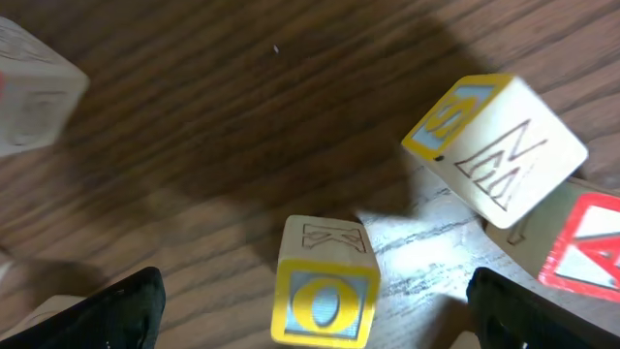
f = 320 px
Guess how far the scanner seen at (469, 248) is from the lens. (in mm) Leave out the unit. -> scanner not visible
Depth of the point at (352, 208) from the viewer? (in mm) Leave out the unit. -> 116
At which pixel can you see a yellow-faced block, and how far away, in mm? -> (494, 144), 78 mm
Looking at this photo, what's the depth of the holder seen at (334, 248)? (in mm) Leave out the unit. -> not in view
